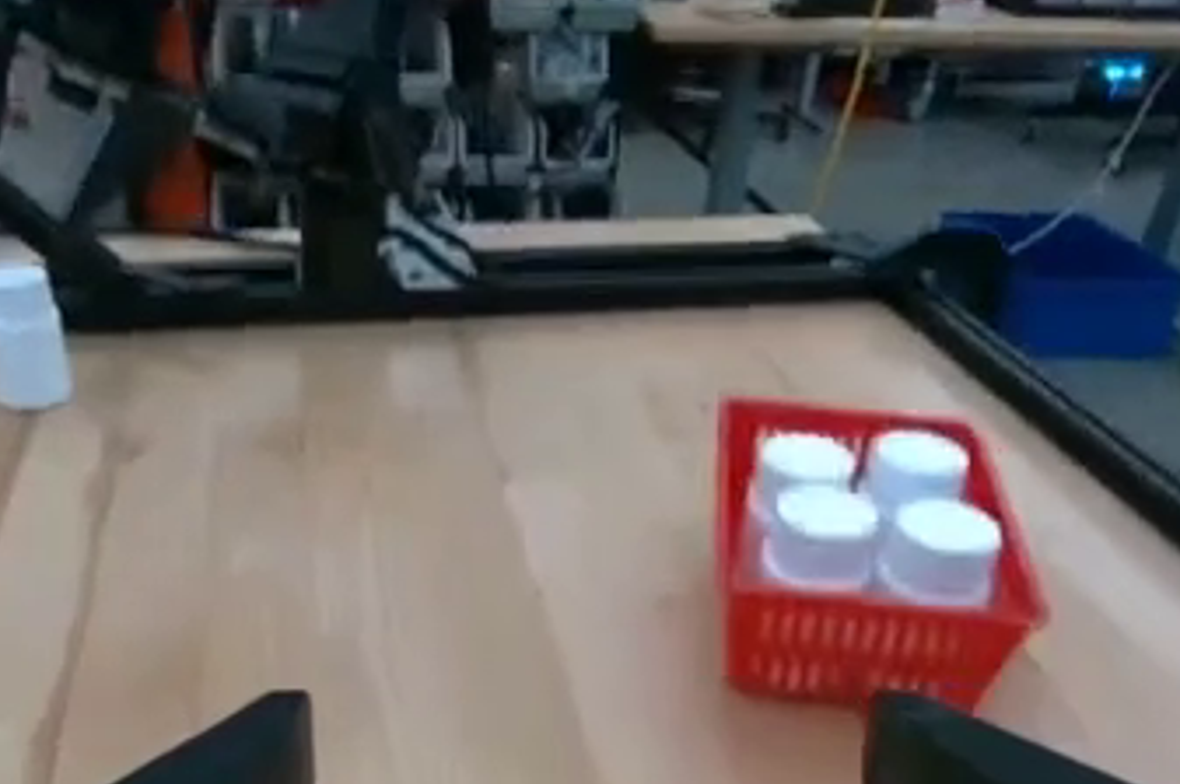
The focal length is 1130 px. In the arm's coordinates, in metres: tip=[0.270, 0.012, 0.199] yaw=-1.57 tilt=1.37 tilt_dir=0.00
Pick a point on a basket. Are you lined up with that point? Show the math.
Basket: pixel (824, 645)
Going straight down, the gripper lands: below the picture
Gap right in the picture ~ 0.115 m
Gap up in the picture ~ 0.246 m
Picture right, in the arm's axes = (cos(yaw), sin(yaw)) = (cos(-1.57), sin(-1.57)) = (0.001, -1.000)
Picture up, in the arm's axes = (-sin(yaw), cos(yaw)) = (1.000, 0.001)
Move = gap right * picture right + gap up * picture up = 0.115 * (0.001, -1.000) + 0.246 * (1.000, 0.001) = (0.246, -0.115) m
Target = tip + move = (0.270, 0.012) + (0.246, -0.115) = (0.516, -0.103) m
Length of the move = sqrt(0.246**2 + (-0.115)**2) = 0.272 m
Lined up (within 0.02 m)? 0.272 >= 0.02, so no
